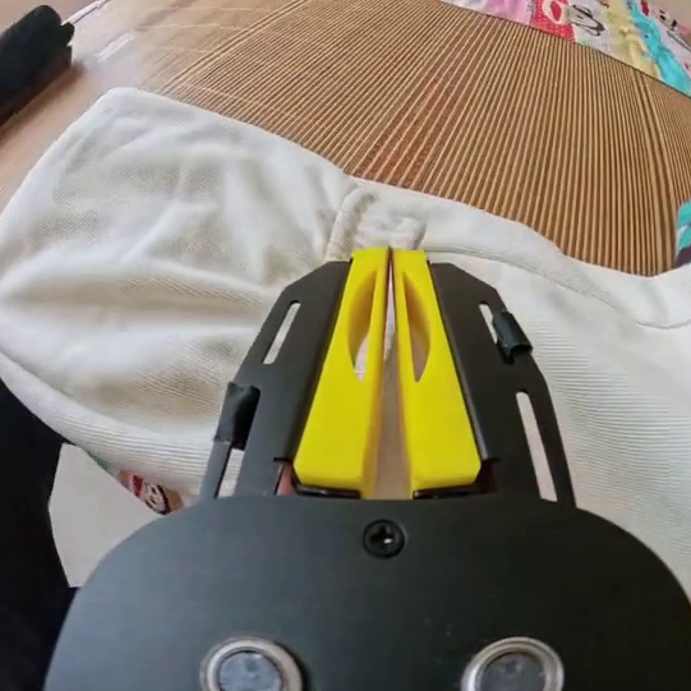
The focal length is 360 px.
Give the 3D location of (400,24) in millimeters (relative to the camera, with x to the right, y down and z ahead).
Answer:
(91, -577, 473)

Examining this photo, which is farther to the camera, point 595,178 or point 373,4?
point 373,4

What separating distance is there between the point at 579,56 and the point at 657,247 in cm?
47.6

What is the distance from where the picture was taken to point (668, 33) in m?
0.522

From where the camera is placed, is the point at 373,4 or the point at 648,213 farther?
the point at 373,4

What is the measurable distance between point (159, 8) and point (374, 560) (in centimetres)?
109.5

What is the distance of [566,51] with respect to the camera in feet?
1.484

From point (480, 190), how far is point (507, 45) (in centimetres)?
41.7

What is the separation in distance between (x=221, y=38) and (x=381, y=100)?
1.211 ft

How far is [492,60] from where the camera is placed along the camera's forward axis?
43.3 cm

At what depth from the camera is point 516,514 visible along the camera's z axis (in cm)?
5.3

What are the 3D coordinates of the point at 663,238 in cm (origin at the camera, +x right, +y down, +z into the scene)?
(39.0, -10.9, 31.6)

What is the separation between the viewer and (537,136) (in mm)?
372

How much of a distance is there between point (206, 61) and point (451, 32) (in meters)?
0.451

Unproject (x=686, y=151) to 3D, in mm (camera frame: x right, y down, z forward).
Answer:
(575, -288, 361)

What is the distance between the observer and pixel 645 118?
0.388m

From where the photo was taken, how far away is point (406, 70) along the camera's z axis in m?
0.420

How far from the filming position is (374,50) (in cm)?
44.0

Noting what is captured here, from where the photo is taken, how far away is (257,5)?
51.8 cm

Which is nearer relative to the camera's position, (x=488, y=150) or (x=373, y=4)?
(x=488, y=150)

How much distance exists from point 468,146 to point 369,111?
0.447 ft
